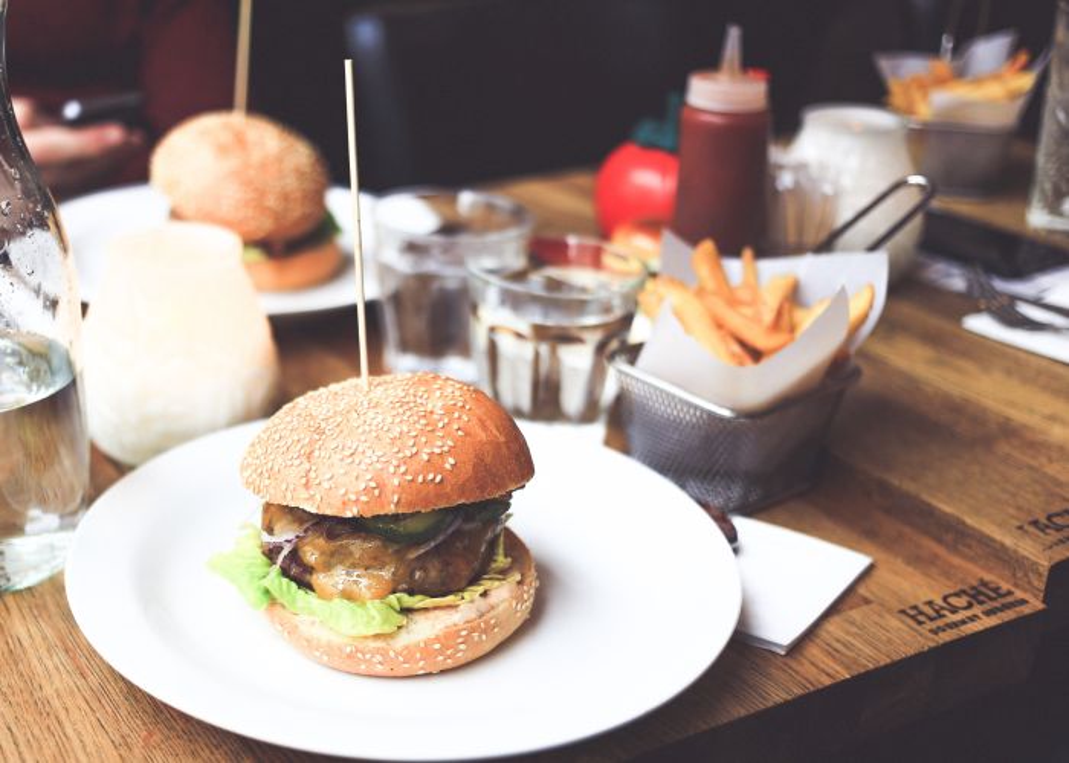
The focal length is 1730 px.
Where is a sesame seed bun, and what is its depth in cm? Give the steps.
Pixel: (388, 447)
Endpoints: (245, 457), (526, 441)
Apparent size = √((526 − 245)² + (457 − 441)²) = 281 px
Physical size ≈ 11.1 cm
Depth = focal length × physical size / apparent size = 1730 × 11.1 / 281 = 68.3 cm
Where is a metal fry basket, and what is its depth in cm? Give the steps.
Pixel: (726, 437)
Endpoints: (625, 424), (820, 449)
Apparent size = √((820 − 625)² + (449 − 424)²) = 197 px
Physical size ≈ 8.9 cm
Depth = focal length × physical size / apparent size = 1730 × 8.9 / 197 = 78.2 cm
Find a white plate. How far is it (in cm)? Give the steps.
Pixel: (151, 209)
Endpoints: (63, 225), (374, 270)
Apparent size = √((374 − 63)² + (270 − 225)²) = 314 px
Physical size ≈ 19.8 cm
Depth = focal length × physical size / apparent size = 1730 × 19.8 / 314 = 109.1 cm
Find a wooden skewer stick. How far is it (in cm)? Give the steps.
Pixel: (355, 220)
Endpoints: (348, 58), (367, 388)
Apparent size = √((367 − 348)² + (388 − 58)²) = 331 px
Physical size ≈ 12.9 cm
Depth = focal length × physical size / apparent size = 1730 × 12.9 / 331 = 67.4 cm
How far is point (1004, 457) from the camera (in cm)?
82.3
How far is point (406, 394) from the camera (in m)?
0.701
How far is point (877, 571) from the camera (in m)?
0.748
